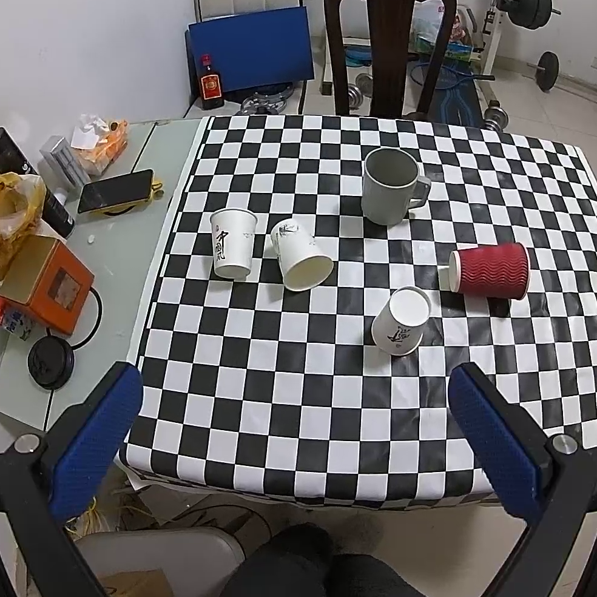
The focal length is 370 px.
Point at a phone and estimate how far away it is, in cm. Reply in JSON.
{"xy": [116, 192], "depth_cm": 66.9}
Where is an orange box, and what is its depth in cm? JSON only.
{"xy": [48, 283], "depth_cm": 48.0}
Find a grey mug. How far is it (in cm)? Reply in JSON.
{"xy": [389, 187], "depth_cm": 52.5}
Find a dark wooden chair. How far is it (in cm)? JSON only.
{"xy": [387, 39], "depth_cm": 102.8}
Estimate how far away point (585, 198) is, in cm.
62.0
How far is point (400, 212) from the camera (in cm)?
58.3
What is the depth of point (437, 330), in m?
0.51
